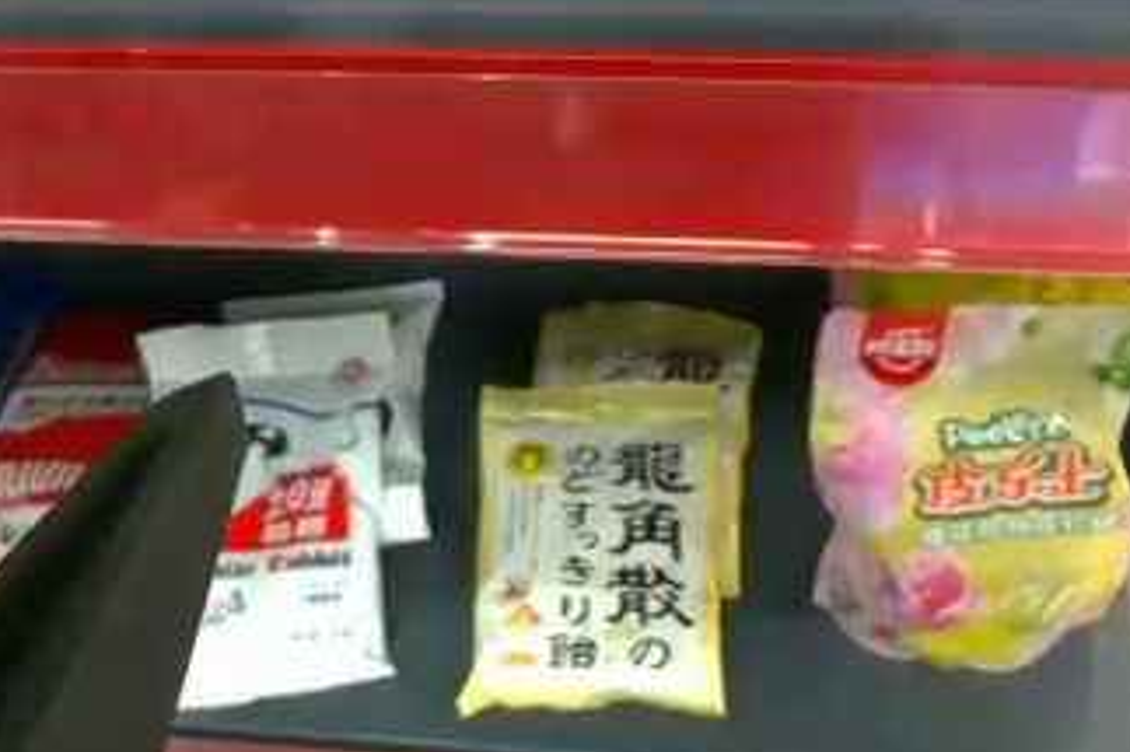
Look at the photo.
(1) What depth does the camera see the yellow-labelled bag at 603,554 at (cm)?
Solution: 60.2 centimetres
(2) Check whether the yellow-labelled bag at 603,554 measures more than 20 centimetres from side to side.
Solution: no
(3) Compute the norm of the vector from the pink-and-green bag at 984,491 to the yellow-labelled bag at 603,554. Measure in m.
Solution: 0.198 metres
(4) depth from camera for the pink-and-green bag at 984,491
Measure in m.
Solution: 0.496 metres
